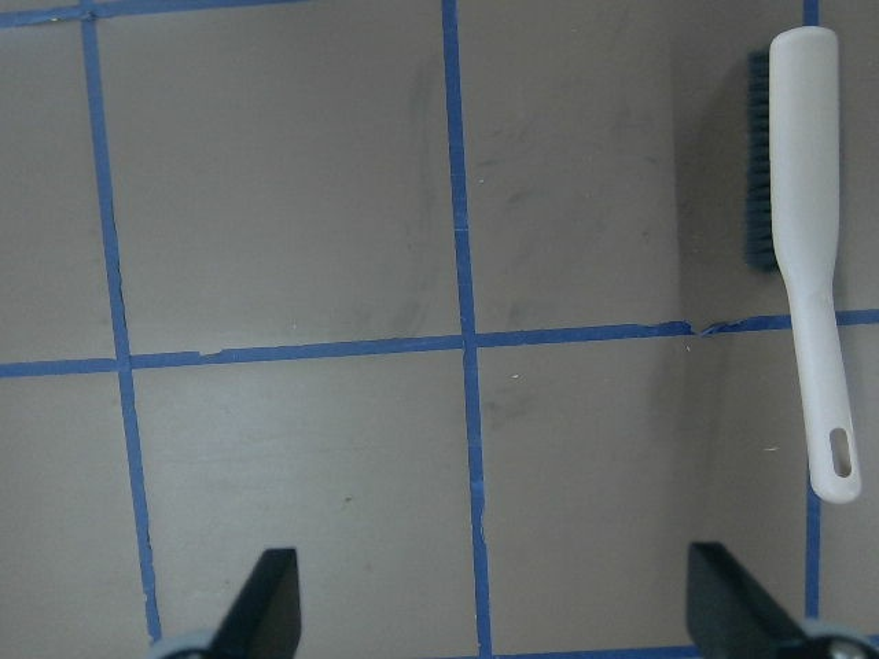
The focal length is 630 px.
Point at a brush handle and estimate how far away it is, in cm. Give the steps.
Location: (804, 54)
Edge pixels: (799, 28), (824, 499)
Apparent size = √((824 - 799)² + (499 - 28)²) = 472 px
Real size ≈ 27.4 cm
Depth = focal length · real size / apparent size = 630 · 27.4 / 472 = 36.6 cm
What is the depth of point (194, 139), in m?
0.433
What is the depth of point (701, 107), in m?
0.424
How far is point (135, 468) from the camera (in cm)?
46.1
